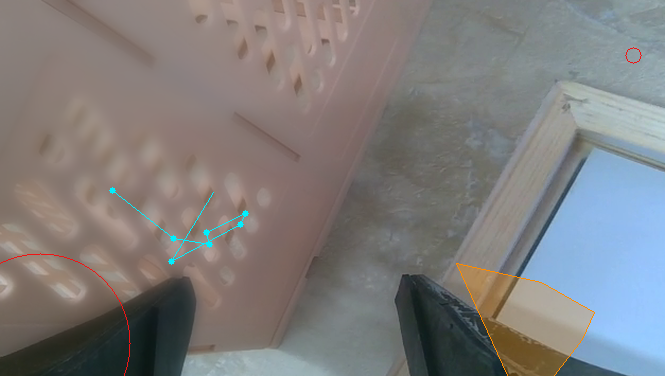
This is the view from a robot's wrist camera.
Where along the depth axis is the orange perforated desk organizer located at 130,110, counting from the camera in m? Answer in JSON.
{"value_m": 0.115}
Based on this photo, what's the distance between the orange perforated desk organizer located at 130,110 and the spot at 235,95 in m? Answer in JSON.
{"value_m": 0.036}
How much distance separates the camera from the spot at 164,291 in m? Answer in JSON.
{"value_m": 0.125}
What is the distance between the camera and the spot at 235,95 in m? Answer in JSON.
{"value_m": 0.143}
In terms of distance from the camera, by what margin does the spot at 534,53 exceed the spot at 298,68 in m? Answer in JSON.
{"value_m": 0.033}
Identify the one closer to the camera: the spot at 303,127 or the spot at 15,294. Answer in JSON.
{"value": "spot at 15,294"}
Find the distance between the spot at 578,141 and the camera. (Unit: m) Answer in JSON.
{"value_m": 0.180}
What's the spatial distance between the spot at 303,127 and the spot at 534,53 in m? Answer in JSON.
{"value_m": 0.104}
